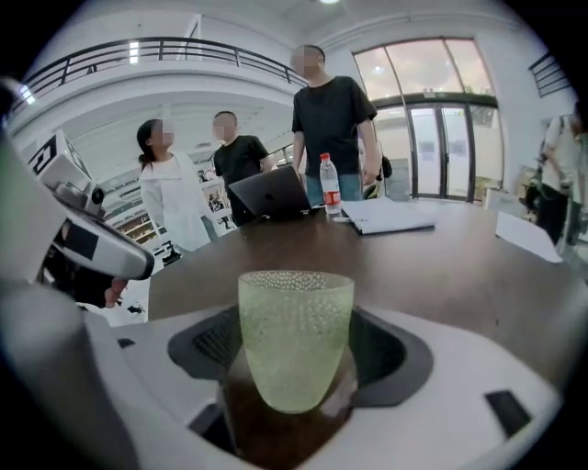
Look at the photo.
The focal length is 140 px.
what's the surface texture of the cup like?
bumpy and dimpled
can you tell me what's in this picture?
a fisheye view of a gripper around a pale green cup at a dark table, with a laptop, a bottle and papers on it and several people standing behind.
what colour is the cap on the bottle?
red
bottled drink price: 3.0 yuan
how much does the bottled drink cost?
the bottled drink costs 3.0 yuan.
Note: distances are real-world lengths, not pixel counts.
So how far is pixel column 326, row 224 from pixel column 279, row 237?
Roughly 16.0 centimeters
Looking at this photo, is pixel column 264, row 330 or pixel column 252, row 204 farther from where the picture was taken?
Pixel column 252, row 204
